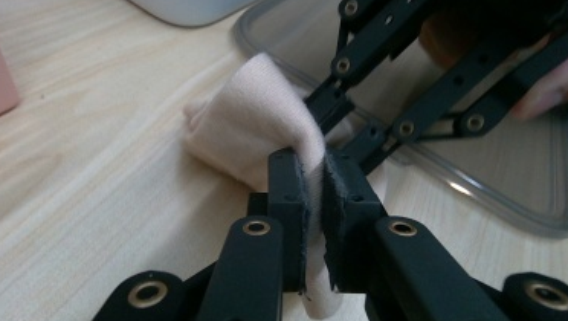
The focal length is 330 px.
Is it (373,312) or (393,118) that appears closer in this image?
(373,312)

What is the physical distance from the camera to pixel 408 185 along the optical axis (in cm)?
17.8

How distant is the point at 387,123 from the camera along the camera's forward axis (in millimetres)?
199

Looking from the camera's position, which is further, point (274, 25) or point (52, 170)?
point (274, 25)

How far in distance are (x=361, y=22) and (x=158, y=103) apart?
10.3 cm

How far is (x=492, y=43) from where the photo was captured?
11.1 cm

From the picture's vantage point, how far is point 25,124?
5.46 inches

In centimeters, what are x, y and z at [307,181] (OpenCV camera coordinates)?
(0.7, 0.6, 9.5)

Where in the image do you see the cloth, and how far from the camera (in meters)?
(251,127), 0.100 meters

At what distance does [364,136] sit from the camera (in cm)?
12.7

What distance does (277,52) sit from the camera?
210 mm

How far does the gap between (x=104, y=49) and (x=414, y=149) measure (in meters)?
0.179

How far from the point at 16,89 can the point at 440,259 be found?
6.58 inches

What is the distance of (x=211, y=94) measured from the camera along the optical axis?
0.582 ft

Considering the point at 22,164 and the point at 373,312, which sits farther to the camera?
the point at 22,164

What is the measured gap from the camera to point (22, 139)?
0.135 meters

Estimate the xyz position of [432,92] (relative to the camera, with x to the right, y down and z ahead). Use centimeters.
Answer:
(5.3, -2.4, 11.8)
